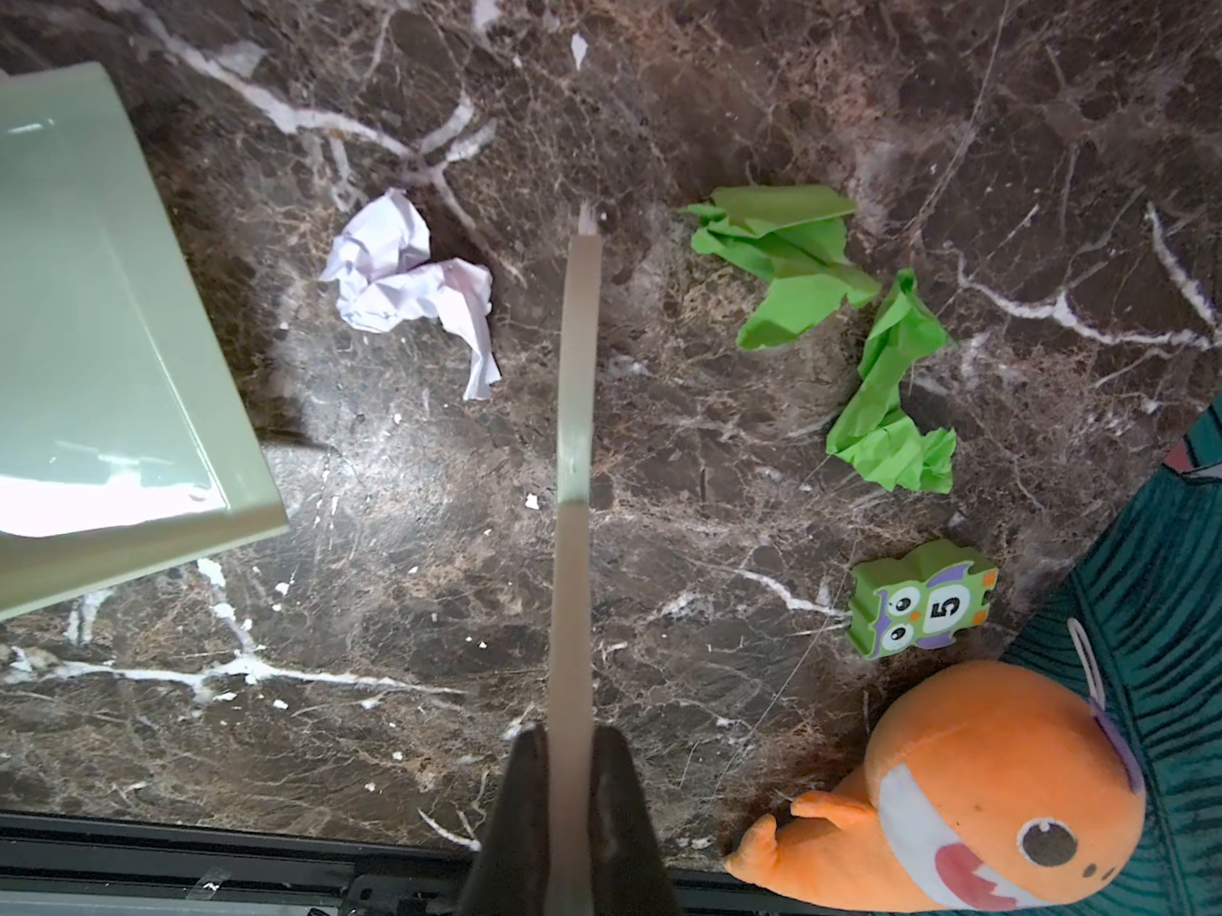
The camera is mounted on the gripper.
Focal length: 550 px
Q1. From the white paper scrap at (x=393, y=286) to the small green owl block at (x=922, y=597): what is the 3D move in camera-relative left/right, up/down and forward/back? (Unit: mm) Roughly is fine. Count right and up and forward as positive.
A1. [239, -121, 94]

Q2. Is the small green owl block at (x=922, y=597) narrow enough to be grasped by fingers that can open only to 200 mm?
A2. yes

